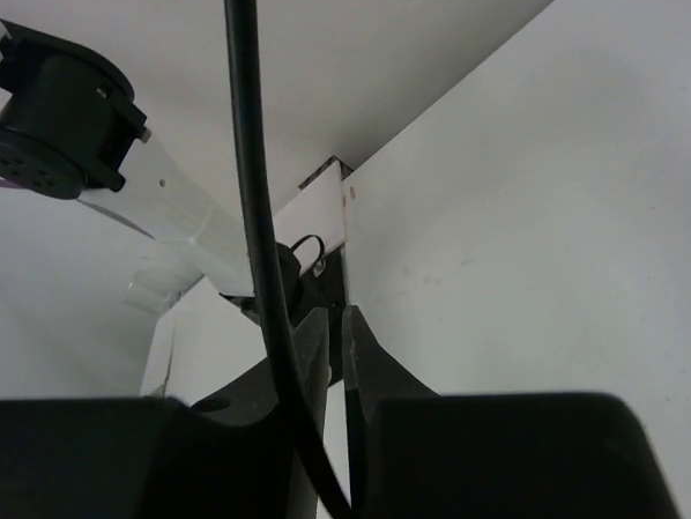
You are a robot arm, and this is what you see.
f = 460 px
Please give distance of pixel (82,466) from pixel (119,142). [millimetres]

360

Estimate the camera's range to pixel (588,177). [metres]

0.41

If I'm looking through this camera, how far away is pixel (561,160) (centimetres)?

44

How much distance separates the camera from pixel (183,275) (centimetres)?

103

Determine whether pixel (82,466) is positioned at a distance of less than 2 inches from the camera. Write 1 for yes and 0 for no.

1

